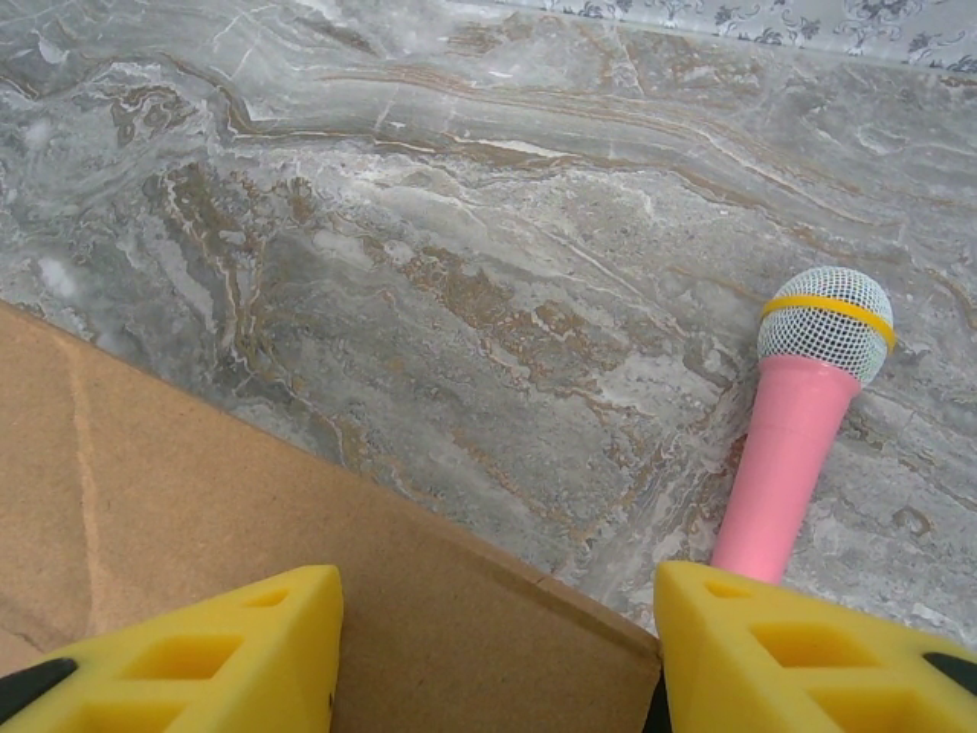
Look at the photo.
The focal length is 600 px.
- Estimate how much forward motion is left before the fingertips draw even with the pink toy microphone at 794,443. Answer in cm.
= 13
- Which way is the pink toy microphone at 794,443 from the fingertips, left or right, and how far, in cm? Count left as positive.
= -12
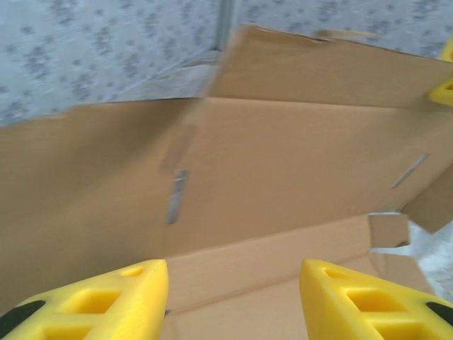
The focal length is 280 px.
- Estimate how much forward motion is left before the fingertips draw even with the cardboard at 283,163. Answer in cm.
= 12
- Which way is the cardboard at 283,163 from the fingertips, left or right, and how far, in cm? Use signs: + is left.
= -4
